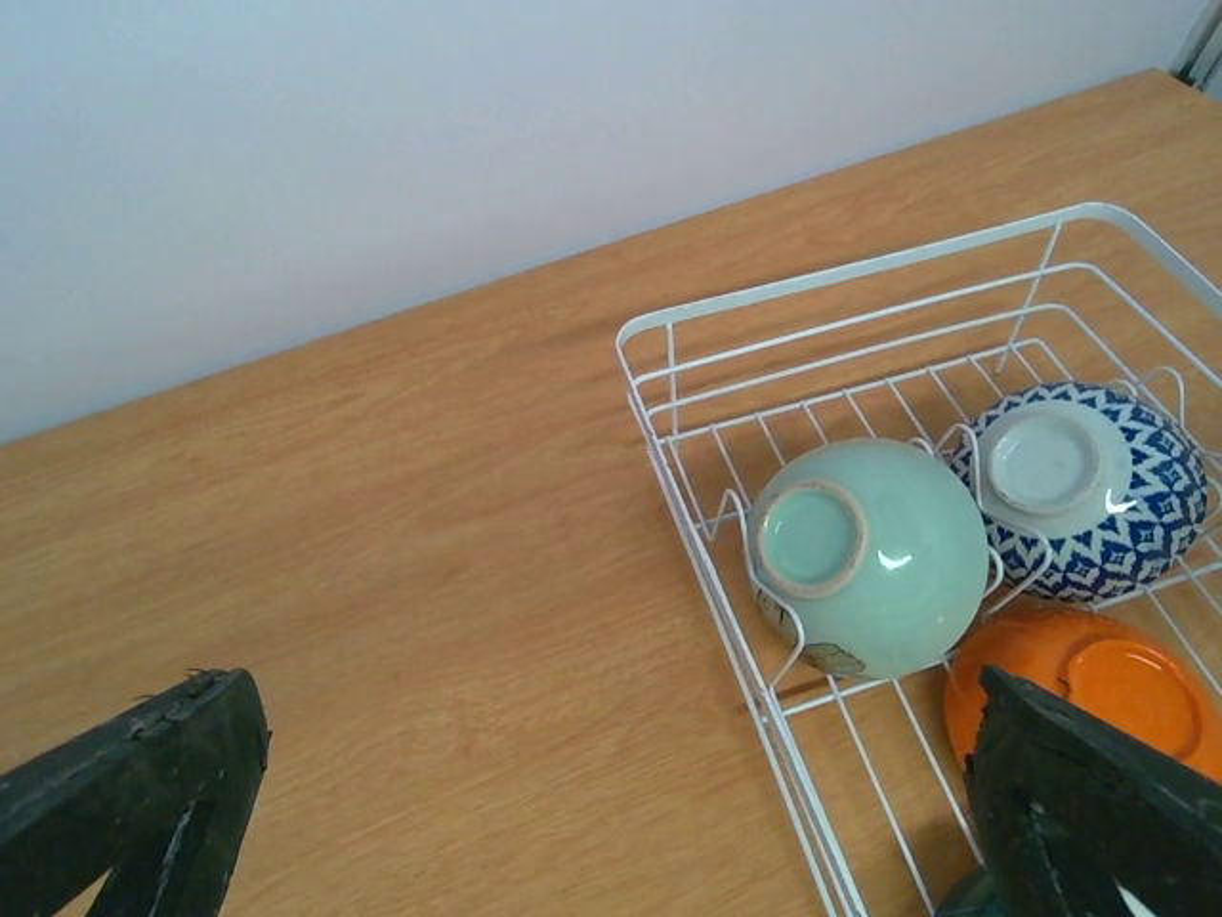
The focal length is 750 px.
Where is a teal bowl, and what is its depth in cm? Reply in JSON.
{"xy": [867, 539], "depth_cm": 31.3}
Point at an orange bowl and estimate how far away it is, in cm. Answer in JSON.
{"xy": [1089, 658], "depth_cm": 32.2}
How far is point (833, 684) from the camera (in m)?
0.38
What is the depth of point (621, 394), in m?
0.51
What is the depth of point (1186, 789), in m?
0.06
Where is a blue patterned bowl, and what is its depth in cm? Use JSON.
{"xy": [1089, 469], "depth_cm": 34.0}
